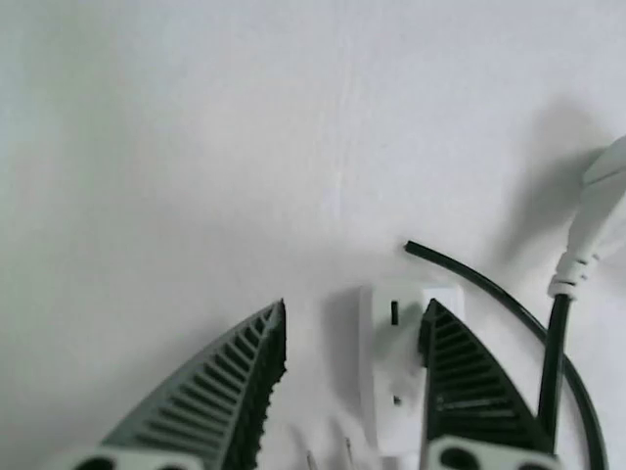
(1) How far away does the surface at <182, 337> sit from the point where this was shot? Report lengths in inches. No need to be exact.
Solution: 6 in
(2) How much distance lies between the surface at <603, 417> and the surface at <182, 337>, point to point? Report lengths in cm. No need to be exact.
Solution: 14 cm
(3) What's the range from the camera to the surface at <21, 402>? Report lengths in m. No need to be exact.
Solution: 0.15 m
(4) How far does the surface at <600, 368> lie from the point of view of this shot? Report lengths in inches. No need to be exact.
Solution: 6 in
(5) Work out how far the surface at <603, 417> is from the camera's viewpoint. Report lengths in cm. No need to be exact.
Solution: 14 cm
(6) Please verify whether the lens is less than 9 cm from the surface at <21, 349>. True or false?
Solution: false
